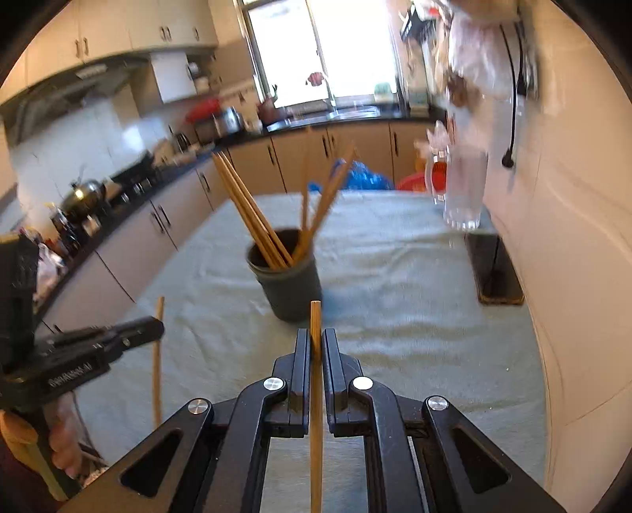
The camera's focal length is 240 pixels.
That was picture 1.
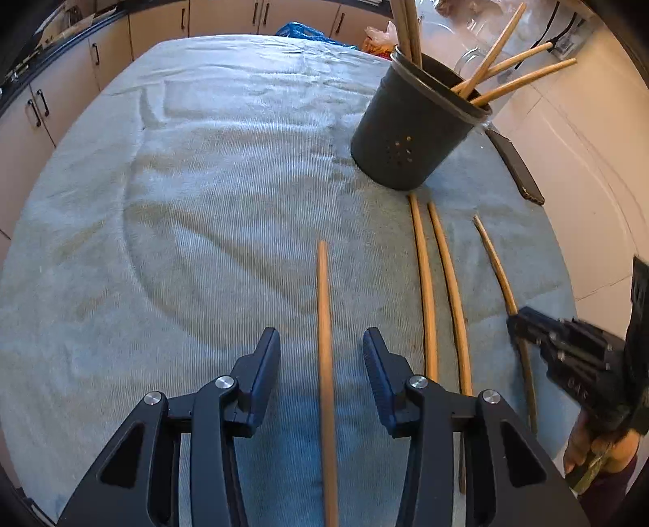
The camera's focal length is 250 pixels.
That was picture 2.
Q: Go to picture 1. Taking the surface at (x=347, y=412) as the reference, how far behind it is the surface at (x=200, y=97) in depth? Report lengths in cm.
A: 153.3 cm
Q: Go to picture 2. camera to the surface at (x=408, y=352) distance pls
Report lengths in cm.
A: 14.4 cm
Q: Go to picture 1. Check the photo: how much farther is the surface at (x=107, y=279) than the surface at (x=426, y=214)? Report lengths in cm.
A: 32.4 cm
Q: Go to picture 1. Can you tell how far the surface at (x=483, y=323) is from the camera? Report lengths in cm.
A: 25.5 cm
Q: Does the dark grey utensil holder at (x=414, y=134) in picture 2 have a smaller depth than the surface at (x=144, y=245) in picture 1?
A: Yes
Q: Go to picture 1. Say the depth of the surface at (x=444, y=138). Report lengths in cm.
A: 87.7 cm
